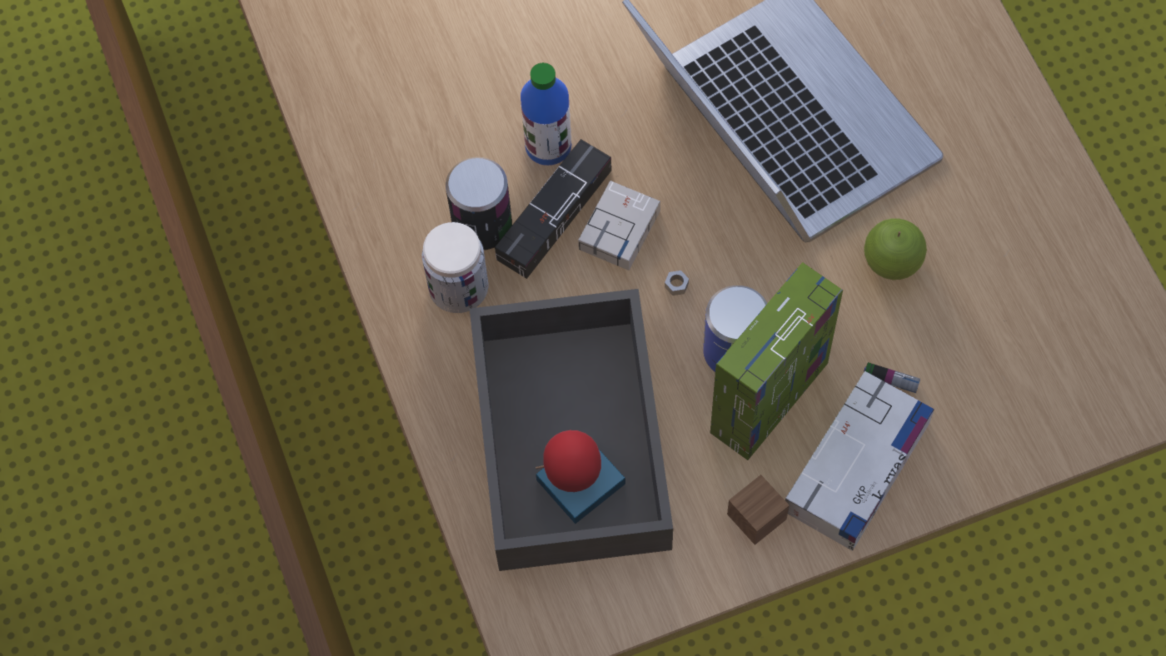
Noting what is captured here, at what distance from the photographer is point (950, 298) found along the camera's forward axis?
2510 millimetres

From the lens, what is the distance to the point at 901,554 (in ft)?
10.167

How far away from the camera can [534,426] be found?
2449 mm

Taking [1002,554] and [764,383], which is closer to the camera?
[764,383]

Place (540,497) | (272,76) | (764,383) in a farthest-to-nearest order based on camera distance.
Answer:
(272,76), (540,497), (764,383)

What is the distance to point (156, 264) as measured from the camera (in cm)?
333.2

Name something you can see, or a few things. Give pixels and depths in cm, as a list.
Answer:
- bottle (545, 116): 249.2 cm

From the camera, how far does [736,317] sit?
7.823ft

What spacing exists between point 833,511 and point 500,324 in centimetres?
45.0

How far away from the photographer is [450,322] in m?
2.512

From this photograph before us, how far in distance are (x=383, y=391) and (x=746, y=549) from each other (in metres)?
0.994

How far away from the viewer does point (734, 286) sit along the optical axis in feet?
7.880

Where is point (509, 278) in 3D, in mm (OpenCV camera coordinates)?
(-90, -60, 2535)

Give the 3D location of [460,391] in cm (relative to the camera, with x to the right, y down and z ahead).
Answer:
(-14.6, 7.6, 247.4)

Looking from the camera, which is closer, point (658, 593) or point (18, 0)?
point (658, 593)

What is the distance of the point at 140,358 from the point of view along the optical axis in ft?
10.705

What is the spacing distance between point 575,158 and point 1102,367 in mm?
684

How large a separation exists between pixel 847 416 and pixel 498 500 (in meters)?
0.416
